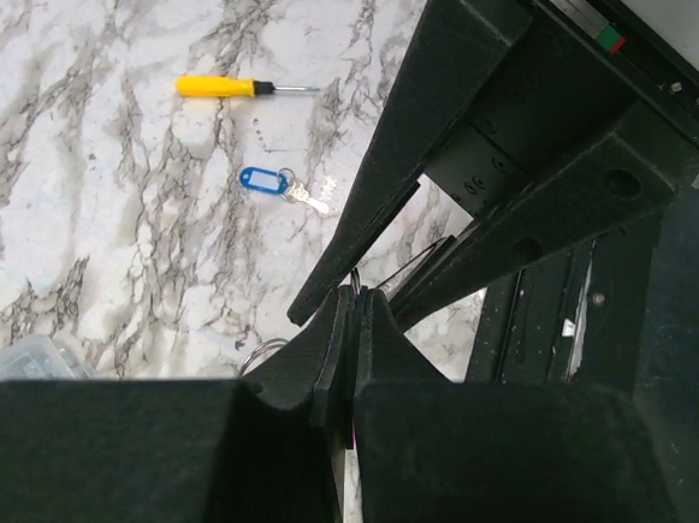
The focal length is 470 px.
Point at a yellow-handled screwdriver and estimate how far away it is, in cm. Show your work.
Position in the image: (226, 87)
Edges: (176, 87), (315, 87)
Size in pixels = 315 - 176 = 139 px
Physical size ≈ 14.2 cm
Distance = focal length * physical size / size in pixels = 470 * 14.2 / 139 = 48.0 cm
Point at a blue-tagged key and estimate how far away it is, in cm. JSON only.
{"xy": [266, 182], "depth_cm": 47.0}
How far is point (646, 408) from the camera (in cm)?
43.4
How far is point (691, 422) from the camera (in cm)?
43.2
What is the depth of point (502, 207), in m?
0.132
